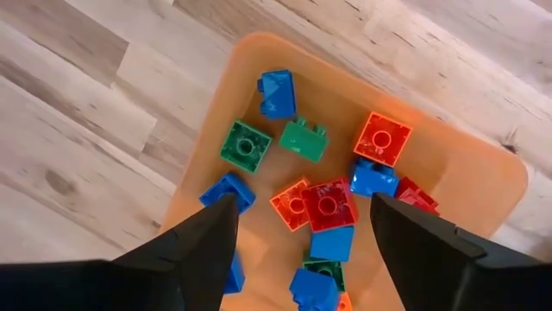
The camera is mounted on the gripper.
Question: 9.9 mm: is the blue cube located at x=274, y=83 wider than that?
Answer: yes

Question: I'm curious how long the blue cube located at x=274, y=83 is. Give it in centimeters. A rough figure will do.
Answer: 3

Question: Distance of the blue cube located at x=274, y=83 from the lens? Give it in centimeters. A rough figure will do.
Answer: 19

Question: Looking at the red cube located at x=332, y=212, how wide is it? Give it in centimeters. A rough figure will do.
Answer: 4

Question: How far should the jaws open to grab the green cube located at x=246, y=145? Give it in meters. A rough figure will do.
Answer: 0.03

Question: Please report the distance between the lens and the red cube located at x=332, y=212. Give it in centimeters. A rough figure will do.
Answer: 21

